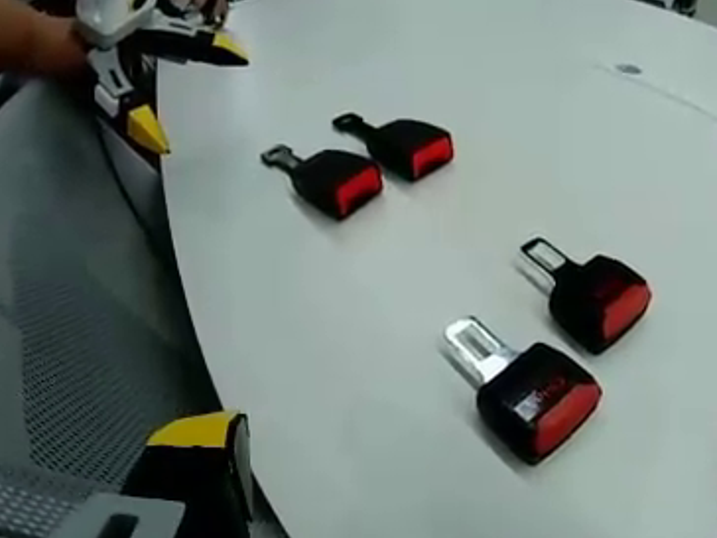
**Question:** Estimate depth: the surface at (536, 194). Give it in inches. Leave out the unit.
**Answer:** 13.1

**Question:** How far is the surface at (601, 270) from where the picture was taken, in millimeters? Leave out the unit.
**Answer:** 226

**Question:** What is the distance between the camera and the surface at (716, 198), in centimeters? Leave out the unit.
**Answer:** 28.7

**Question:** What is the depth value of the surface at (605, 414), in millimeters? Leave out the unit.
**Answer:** 192

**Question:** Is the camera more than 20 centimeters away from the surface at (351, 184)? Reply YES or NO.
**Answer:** YES

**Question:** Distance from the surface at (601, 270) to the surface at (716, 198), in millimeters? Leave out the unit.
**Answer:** 208

